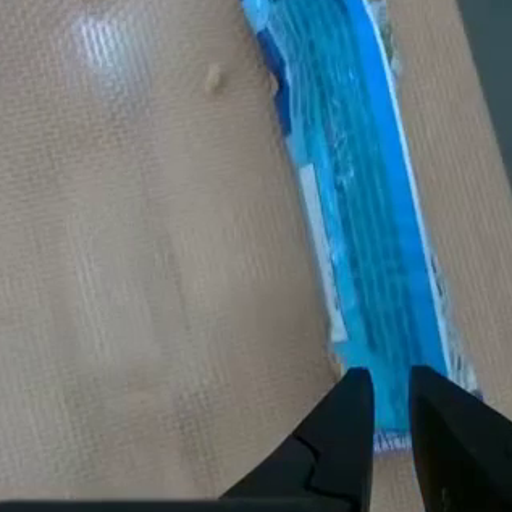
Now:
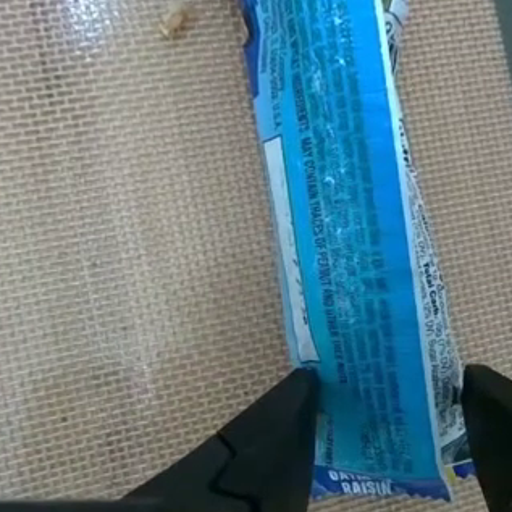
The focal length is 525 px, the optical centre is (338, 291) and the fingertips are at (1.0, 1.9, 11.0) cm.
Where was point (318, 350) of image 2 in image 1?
[348, 330]
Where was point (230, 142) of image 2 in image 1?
[264, 173]
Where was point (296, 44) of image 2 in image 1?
[323, 93]
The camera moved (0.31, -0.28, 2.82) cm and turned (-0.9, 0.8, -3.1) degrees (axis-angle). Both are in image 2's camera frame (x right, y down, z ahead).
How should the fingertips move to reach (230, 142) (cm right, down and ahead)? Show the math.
Same point in image 1: (264, 173)
Lens distortion: small
Without the rotation = (264, 173) rotated by (0.9, -0.8, 3.1) degrees = (263, 160)
Parallax in x = 263 - 230 = 33 px
Pixels from centre = 263 - 338 = -75 px
Depth = (focal length * move right - pixels from centre * move ahead) / parallax = (525 * 0.31 - (-75) * 2.82) / 33 = (162.75 - (-211.5)) / 33 = 374.25 / 33 = 11.3 cm
Right of the camera = (x - centre x) * depth / focal length = (230 - 338) * 11.3 / 525 = -2.3 cm
Down from the camera = (y - centre y) * depth / focal length = (142 - 291) * 11.3 / 525 = -3.2 cm
From the fingertips = (right, down, depth) - fingertips = (-2.3, -3.2, 11.3) - (1.0, 1.9, 11.0) = (-3.3, -5.1, 0.3) cm
Would closing now pinch that exact spot? no
